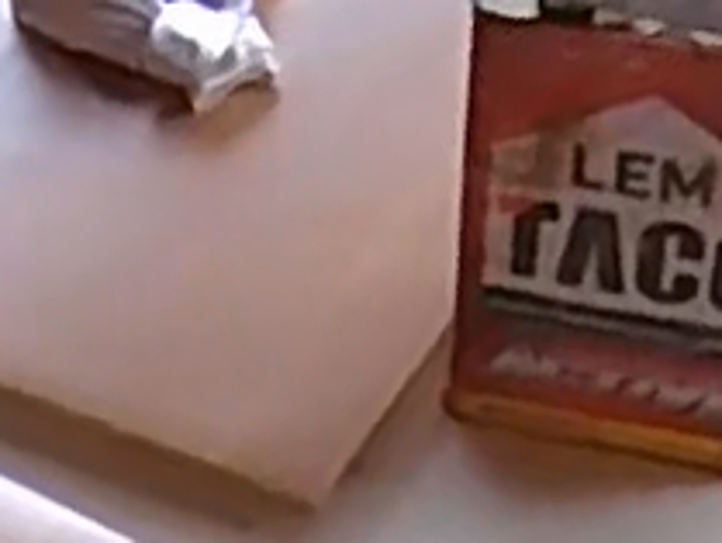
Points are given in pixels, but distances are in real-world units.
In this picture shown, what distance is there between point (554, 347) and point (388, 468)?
0.332 feet

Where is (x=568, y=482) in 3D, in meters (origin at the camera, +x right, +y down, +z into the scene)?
(0.102, 0.105, 1.050)

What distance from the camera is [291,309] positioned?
1.12 meters

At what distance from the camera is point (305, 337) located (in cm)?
110.3

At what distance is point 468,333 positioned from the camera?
1.06 metres

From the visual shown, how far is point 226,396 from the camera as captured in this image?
42.67 inches

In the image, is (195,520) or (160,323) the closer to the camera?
(195,520)

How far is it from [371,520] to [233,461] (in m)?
0.08

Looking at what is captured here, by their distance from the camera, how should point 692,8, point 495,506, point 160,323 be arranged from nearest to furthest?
1. point 692,8
2. point 495,506
3. point 160,323

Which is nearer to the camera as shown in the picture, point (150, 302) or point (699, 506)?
point (699, 506)

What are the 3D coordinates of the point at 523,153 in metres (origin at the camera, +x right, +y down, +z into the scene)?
(0.073, -0.054, 0.962)

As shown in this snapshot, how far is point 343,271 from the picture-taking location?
1.14m

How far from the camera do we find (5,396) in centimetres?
106.5

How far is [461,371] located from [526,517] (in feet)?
0.28

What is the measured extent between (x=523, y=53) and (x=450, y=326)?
0.586 ft

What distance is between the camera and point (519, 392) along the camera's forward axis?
1066 mm

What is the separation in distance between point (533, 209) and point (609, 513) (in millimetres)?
157

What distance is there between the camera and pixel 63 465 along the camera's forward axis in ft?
3.39

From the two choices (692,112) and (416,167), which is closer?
(692,112)

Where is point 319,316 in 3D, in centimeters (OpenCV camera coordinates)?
(-2.2, 2.4, 111.5)

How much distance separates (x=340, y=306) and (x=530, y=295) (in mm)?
132

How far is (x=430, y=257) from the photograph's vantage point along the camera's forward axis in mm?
1125

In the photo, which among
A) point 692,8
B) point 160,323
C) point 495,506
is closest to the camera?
point 692,8
